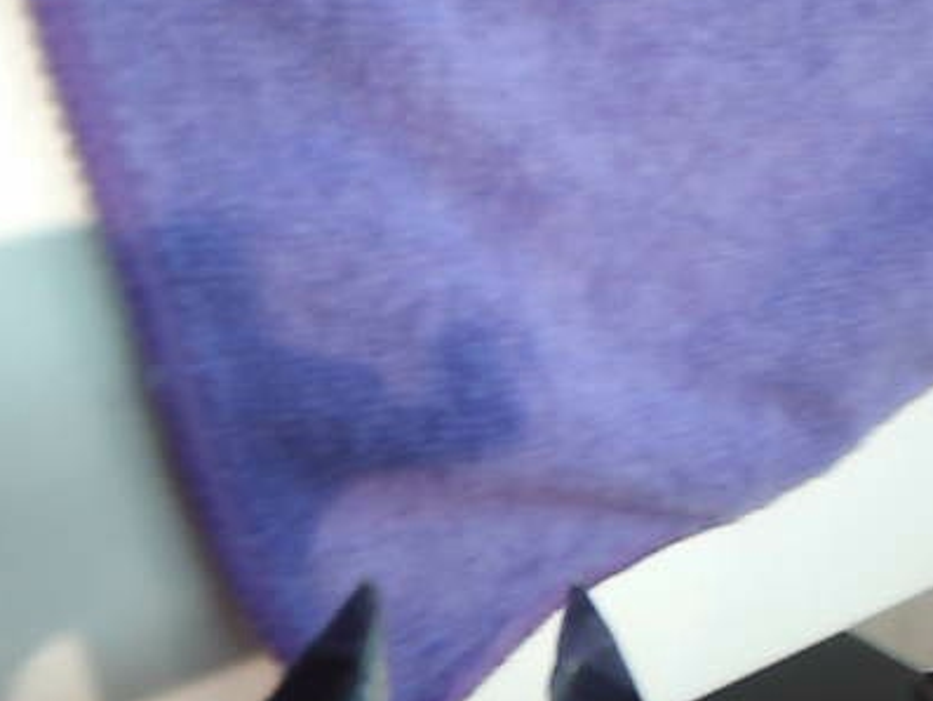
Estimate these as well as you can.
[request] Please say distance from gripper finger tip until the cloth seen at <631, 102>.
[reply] about 3.3 in
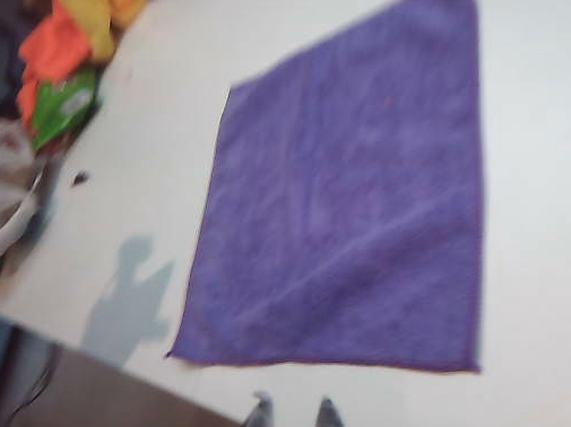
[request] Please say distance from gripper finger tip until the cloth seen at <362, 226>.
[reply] about 10.4 in
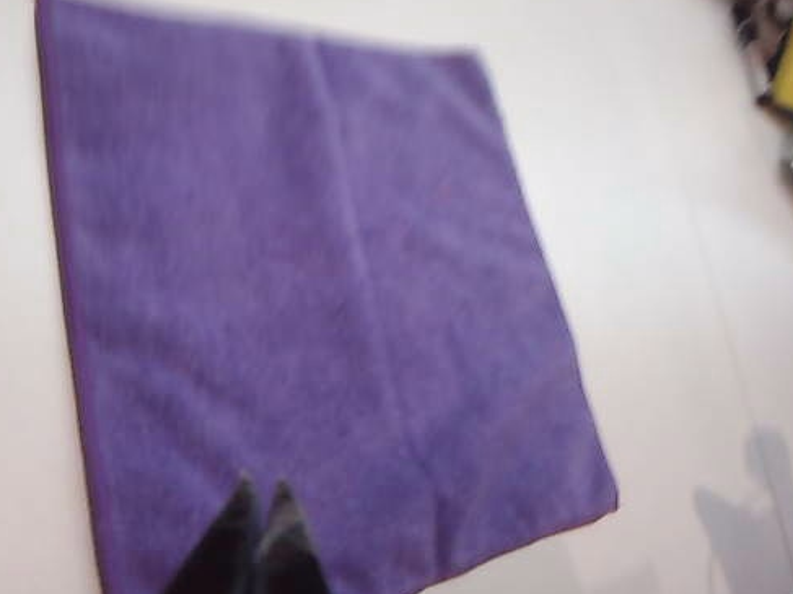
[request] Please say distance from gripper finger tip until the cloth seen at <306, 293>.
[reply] about 9.8 in
